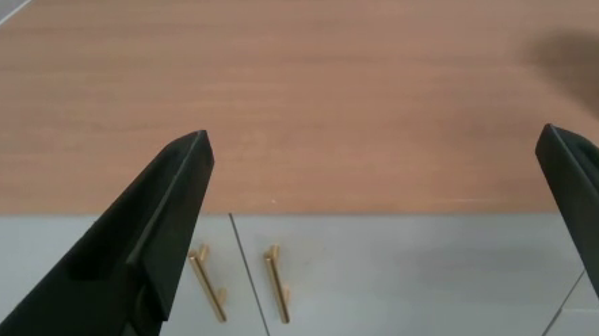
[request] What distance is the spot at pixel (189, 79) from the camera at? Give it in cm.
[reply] 58.5 centimetres.
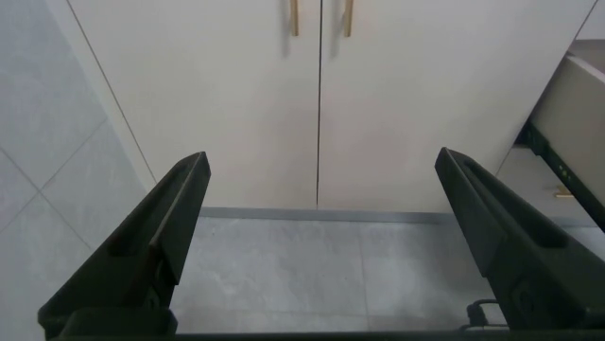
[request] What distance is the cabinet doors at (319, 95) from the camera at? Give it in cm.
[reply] 59.1 centimetres.
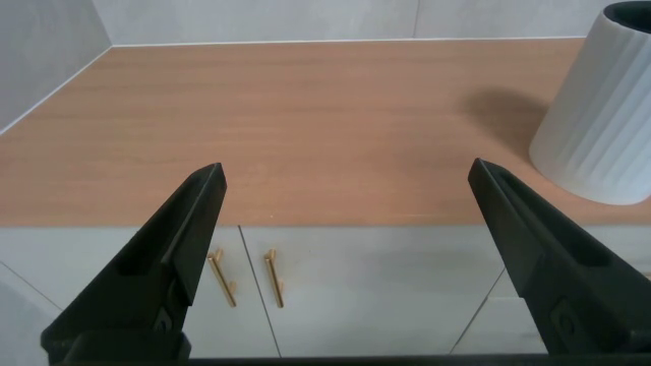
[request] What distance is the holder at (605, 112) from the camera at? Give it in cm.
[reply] 36.2 centimetres.
